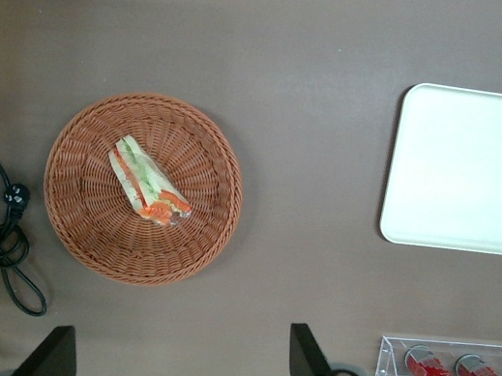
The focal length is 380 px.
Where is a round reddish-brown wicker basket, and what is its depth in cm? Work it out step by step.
Pixel: (125, 247)
Opposite edges: (44, 188), (241, 188)
Span in pixels = 241 - 44 = 197 px
Real span ≈ 29.2 cm
Distance from the camera = focal length * real span / span in pixels = 380 * 29.2 / 197 = 56.3 cm
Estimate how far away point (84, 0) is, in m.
0.569
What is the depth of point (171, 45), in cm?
58.3
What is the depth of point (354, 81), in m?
0.602
